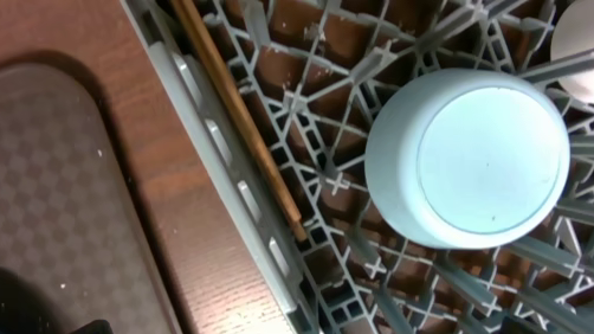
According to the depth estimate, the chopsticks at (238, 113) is 269 mm from the camera.
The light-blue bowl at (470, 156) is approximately 112 mm in width.
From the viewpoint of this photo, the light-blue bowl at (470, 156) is 210 mm away.
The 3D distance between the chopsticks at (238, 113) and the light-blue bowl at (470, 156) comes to 153 mm.
